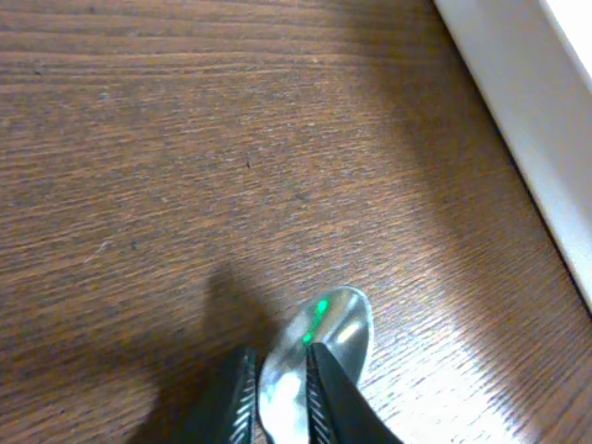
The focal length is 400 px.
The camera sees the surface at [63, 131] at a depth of 3.8 inches.
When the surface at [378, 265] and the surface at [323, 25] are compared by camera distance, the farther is the surface at [323, 25].
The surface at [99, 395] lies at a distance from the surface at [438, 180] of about 5.2 inches.
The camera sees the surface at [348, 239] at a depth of 5.0 inches.
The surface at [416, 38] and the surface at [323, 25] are 1.9 inches apart.
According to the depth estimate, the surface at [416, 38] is 6.9 inches from the camera.
